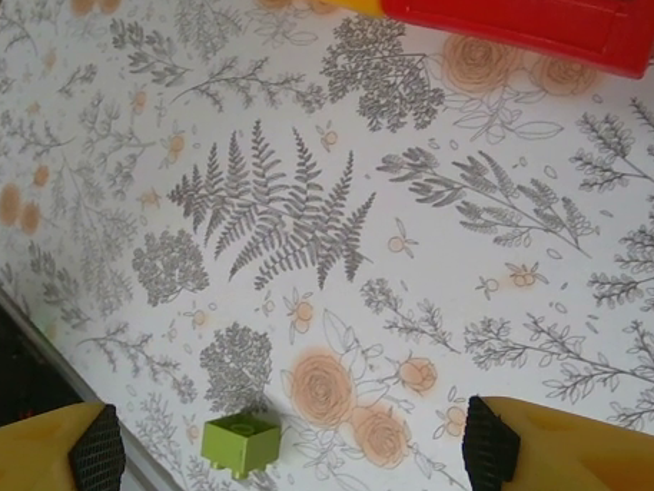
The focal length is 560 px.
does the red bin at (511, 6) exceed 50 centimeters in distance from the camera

no

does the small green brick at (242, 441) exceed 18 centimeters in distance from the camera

yes

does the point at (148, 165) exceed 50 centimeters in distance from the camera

no

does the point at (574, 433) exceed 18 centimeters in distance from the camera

no

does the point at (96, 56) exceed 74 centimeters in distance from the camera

no

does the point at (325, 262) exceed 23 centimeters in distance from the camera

yes

